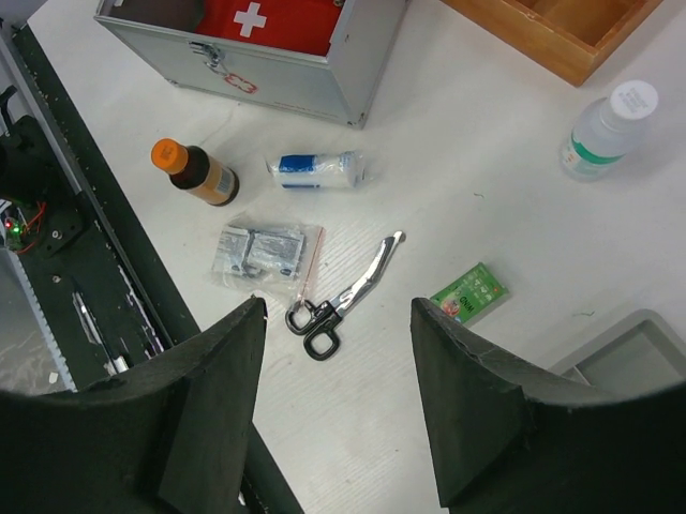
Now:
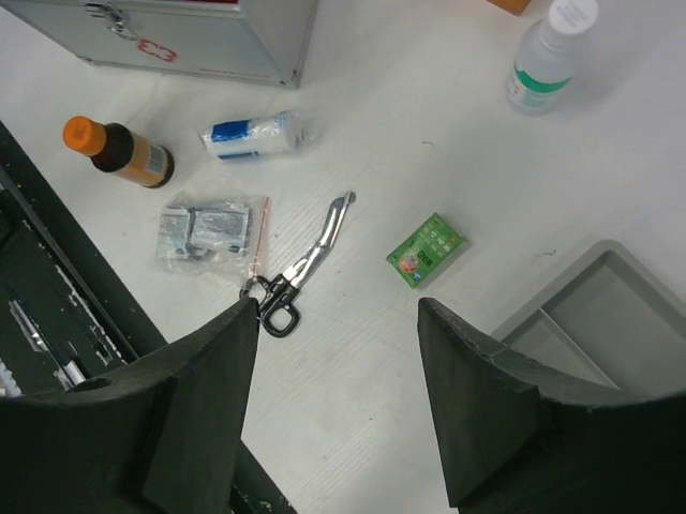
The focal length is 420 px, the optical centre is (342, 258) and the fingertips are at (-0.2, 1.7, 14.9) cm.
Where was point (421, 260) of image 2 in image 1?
[463, 305]
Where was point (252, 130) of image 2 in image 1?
[318, 165]
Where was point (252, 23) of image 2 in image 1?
[335, 73]
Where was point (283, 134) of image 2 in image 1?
[346, 172]
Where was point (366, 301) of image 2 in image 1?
[405, 337]
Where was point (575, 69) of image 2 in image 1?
[630, 147]
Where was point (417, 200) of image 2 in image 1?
[464, 248]
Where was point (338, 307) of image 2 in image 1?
[377, 339]
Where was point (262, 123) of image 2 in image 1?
[327, 160]
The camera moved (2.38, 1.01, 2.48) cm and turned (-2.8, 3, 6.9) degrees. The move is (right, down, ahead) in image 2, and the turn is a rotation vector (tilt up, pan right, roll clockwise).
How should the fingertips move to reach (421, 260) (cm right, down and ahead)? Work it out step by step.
Match in image 1: (463, 305)
Lens distortion: small
Corrected for the turn = (463, 305) rotated by (2.8, -3, -6.9) degrees = (443, 271)
Parallax in x = 443 - 421 = 22 px
Pixels from centre = 443 - 342 = 101 px
Depth = (focal length × move right - pixels from centre × move ahead) / parallax = (420 × 2.38 - 101 × 2.48) / 22 = (999.6 - 250.48) / 22 = 749.12 / 22 = 34.1 cm
Right of the camera = (x - centre x) × depth / focal length = (421 - 342) × 34.1 / 420 = 6.4 cm
Down from the camera = (y - centre y) × depth / focal length = (260 - 258) × 34.1 / 420 = 0.2 cm
Offset = (right, down, depth) - fingertips = (6.4, 0.2, 34.1) - (-0.2, 1.7, 14.9) = (6.6, -1.5, 19.2) cm
Between the fingers? no
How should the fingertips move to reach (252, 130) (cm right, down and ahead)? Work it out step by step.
Match in image 1: (318, 165)
Lens distortion: small
Corrected for the turn = (318, 165) rotated by (2.8, -3, -6.9) degrees = (283, 148)
Parallax in x = 283 - 252 = 31 px
Pixels from centre = 283 - 342 = -59 px
Depth = (focal length × move right - pixels from centre × move ahead) / parallax = (420 × 2.38 - (-59) × 2.48) / 31 = (999.6 - (-146.32)) / 31 = 1145.92 / 31 = 37.0 cm
Right of the camera = (x - centre x) × depth / focal length = (252 - 342) × 37.0 / 420 = -7.9 cm
Down from the camera = (y - centre y) × depth / focal length = (130 - 258) × 37.0 / 420 = -11.3 cm
Offset = (right, down, depth) - fingertips = (-7.9, -11.3, 37.0) - (-0.2, 1.7, 14.9) = (-7.7, -13.0, 22.1) cm
Between the fingers? no
